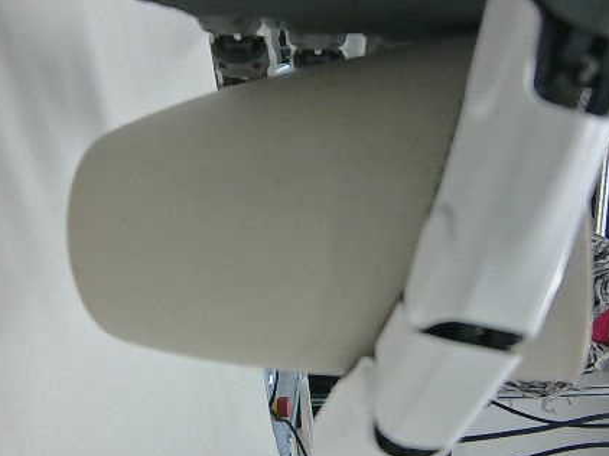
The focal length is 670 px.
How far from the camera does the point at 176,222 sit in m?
0.125

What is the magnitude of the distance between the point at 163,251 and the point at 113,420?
214 mm

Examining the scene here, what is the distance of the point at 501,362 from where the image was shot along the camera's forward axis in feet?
0.294

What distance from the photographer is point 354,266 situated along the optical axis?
0.362 feet

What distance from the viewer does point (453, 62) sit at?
0.347ft

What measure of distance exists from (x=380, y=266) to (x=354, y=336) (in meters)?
0.014

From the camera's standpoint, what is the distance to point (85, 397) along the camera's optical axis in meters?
0.287

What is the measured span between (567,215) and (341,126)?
4.4 centimetres

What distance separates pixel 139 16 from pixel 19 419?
0.742ft

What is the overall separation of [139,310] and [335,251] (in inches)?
1.84

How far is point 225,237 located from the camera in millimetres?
120

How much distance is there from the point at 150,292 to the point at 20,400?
138 mm

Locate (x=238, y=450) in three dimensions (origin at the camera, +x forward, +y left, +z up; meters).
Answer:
(0.548, 0.053, -0.180)

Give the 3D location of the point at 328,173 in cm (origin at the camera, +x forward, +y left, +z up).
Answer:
(11.2, -0.4, 0.9)

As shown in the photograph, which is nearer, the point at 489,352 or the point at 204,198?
the point at 489,352

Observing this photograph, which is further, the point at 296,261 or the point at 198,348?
the point at 198,348

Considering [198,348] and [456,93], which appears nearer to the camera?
[456,93]

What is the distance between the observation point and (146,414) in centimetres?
35.5

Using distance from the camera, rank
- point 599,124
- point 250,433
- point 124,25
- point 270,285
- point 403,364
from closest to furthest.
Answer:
1. point 599,124
2. point 403,364
3. point 270,285
4. point 124,25
5. point 250,433

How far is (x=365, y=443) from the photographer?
0.113 meters

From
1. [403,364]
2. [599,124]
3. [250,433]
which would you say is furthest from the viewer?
[250,433]

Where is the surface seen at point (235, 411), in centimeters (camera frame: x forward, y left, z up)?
(54.3, 5.5, -14.8)

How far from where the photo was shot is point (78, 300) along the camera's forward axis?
284 millimetres
